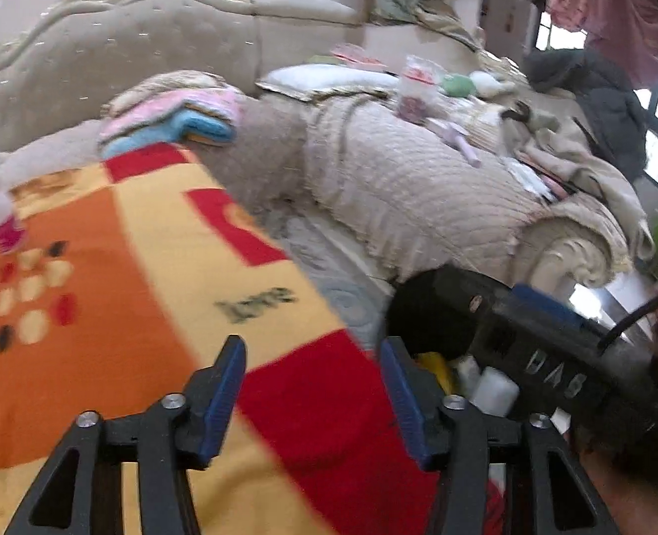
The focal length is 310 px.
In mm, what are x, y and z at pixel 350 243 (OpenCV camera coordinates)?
(79, -86, 1109)

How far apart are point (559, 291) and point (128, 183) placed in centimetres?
87.2

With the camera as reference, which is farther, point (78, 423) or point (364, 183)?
point (364, 183)

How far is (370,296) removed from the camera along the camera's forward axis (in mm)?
947

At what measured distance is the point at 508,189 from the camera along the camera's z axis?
28.29 inches

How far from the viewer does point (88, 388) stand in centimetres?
14.9

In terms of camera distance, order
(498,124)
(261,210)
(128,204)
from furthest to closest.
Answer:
(261,210)
(498,124)
(128,204)

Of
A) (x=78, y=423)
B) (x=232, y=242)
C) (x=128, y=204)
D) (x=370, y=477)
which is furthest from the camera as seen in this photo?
(x=128, y=204)

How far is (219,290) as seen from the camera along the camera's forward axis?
0.234 meters

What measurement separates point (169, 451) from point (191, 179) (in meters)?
0.385

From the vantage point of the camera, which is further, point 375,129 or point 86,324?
point 375,129

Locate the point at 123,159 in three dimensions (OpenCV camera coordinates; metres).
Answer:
(-0.342, -0.183, 0.405)

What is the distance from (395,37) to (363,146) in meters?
1.131

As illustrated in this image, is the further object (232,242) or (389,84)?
(389,84)

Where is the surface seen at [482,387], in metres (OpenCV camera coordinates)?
(0.190, 0.146, 0.322)

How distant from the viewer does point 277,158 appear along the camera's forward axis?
1086mm

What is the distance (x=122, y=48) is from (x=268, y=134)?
87.4 cm

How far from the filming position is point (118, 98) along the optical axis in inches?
31.99

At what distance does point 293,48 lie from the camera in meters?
1.429

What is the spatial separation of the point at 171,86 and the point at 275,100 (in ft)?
1.916

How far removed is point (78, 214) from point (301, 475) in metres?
0.381

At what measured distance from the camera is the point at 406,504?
13.2cm

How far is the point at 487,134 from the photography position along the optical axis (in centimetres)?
92.2
